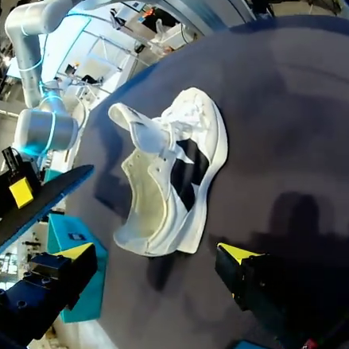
How far from the camera would you say point (109, 44) is (feet)? ~7.9 ft
How far from the camera would you say the shoe located at (170, 180) is (feet)? ~0.7 ft
How far from the camera would you say point (105, 69) is (feet)? ~9.7 ft
How far from the camera would you say point (278, 240) is (feet)? ~0.6 ft
